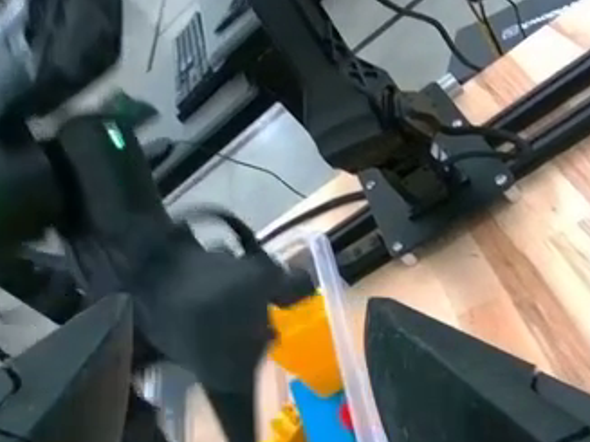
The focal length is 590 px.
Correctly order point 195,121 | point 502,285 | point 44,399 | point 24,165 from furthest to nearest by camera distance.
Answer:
point 195,121 → point 502,285 → point 24,165 → point 44,399

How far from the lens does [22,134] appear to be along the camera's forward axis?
0.252m

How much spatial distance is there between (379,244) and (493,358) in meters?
0.523

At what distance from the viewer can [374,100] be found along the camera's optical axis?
19.45 inches

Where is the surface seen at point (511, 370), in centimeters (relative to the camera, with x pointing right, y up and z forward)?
(2.7, -1.9, 8.0)

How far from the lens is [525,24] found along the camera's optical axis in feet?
5.285

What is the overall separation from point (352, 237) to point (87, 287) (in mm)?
405

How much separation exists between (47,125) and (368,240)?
0.401 m

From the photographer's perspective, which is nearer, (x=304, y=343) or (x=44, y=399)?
(x=44, y=399)

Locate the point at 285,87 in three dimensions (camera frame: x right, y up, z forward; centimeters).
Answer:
(-1.8, 21.5, 95.4)

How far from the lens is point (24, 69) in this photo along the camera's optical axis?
0.249 meters

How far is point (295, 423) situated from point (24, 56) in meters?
0.388

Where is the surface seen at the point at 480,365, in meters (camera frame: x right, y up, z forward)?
(0.024, -0.019, 0.082)

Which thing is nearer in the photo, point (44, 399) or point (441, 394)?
point (44, 399)

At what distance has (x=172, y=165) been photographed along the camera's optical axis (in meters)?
0.984

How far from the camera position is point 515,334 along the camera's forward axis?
0.474 meters

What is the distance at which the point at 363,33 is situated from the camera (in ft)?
8.508

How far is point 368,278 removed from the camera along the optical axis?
61.1cm

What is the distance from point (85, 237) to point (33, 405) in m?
0.218

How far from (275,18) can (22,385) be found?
446mm

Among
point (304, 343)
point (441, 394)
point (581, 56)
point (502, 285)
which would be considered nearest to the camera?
point (441, 394)

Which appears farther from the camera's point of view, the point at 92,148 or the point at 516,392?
the point at 92,148

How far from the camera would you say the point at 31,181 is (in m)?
0.241
